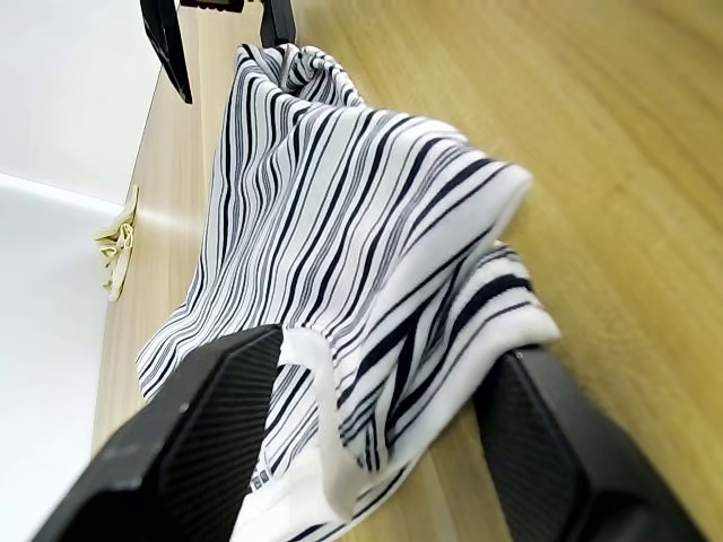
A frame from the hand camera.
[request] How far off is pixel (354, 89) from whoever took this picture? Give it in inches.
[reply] roughly 6.3 in
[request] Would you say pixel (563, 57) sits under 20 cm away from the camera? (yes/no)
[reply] yes
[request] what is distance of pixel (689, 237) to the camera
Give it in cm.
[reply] roughly 7.1 cm
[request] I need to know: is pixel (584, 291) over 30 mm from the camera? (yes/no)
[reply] yes
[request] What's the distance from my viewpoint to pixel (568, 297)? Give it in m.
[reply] roughly 0.084 m
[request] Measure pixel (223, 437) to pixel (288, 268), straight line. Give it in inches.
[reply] roughly 4.1 in
